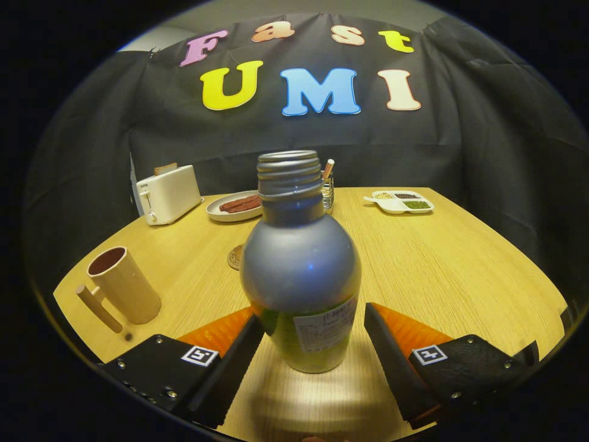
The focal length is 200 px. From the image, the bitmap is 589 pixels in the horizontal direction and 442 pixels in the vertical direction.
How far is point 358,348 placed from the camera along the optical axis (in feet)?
0.48

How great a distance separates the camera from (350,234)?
376 millimetres

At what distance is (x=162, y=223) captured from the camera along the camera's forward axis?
56.9 cm

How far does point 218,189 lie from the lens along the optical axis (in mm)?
979

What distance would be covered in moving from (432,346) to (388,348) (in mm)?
26

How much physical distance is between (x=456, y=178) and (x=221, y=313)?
943mm

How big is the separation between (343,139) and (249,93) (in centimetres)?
52.5

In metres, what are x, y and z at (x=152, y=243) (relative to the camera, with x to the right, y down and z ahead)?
(-0.411, 0.066, 0.468)

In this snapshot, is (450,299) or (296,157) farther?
(450,299)

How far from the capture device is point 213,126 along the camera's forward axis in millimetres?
845

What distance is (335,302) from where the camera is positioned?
85 millimetres

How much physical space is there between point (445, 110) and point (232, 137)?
98.7 cm

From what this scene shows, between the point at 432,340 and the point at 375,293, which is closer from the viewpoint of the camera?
the point at 432,340

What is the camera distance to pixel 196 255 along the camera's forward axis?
0.37m

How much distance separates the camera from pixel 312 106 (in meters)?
0.74

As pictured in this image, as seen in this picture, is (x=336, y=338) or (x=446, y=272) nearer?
(x=336, y=338)

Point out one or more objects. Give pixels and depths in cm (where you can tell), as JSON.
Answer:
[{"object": "plate", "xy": [234, 216], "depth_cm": 48.4}, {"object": "upright bottle", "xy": [300, 270], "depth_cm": 8.1}, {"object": "toaster", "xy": [169, 194], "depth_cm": 56.7}, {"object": "cup", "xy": [123, 285]}, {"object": "coaster", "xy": [235, 256]}, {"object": "divided dish", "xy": [400, 202], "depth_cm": 46.8}]

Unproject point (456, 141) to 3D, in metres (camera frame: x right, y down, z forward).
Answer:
(0.665, -0.403, 0.575)
